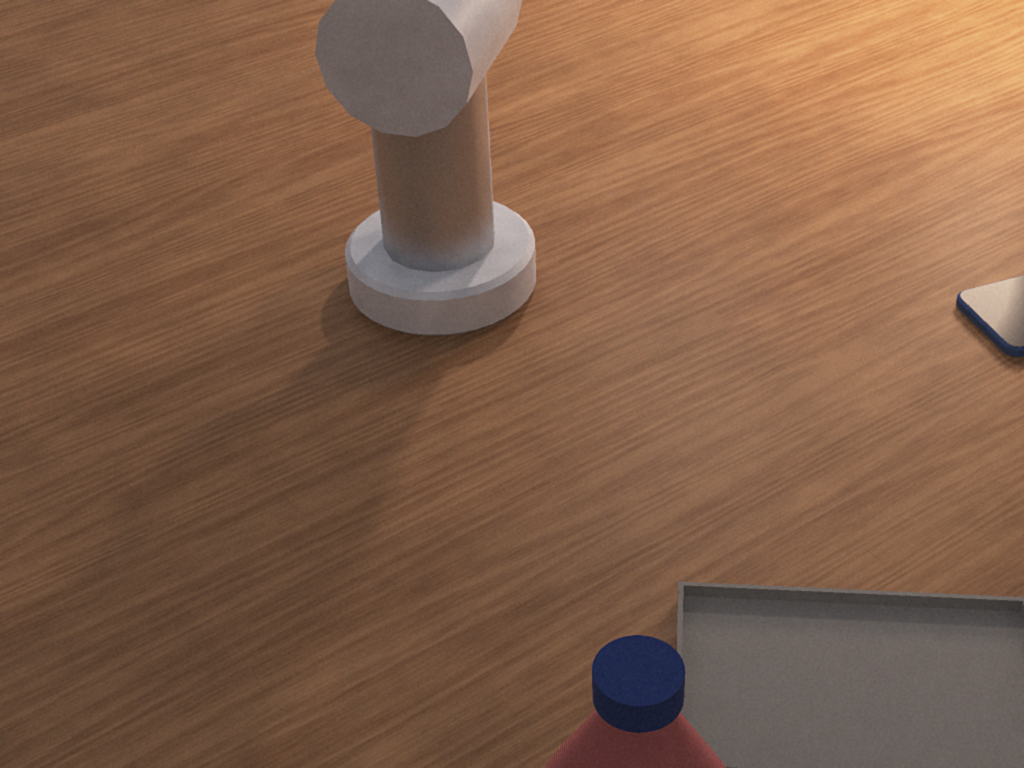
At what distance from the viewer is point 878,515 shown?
0.874m

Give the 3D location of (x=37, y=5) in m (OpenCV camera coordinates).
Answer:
(-0.440, -0.351, 1.453)

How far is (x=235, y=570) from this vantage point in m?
0.860

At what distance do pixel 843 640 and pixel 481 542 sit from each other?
204 mm

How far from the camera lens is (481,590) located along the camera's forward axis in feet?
2.759

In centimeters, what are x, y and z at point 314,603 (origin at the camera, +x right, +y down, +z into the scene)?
(-10.6, 11.7, 83.8)

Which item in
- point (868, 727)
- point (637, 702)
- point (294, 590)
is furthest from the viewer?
point (294, 590)

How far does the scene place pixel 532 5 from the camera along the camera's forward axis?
1.411 meters

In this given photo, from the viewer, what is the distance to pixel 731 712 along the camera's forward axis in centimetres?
76.5

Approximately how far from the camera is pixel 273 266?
1095 mm

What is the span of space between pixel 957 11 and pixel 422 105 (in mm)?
646

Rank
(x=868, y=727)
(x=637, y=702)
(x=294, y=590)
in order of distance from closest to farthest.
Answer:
(x=637, y=702), (x=868, y=727), (x=294, y=590)

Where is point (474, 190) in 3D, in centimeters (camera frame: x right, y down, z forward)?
(-2.4, -12.3, 99.4)

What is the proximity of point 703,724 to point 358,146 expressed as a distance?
0.618 meters

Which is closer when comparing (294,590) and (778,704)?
(778,704)

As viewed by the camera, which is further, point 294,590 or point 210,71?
point 210,71

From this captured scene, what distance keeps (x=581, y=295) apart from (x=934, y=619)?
349 mm

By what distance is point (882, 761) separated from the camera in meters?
0.739

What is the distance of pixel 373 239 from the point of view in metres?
1.053

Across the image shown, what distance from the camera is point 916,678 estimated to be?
77.7 cm

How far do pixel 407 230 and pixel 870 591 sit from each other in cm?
37.8

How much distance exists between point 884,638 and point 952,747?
7.2cm

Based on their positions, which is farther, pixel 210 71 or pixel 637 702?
pixel 210 71
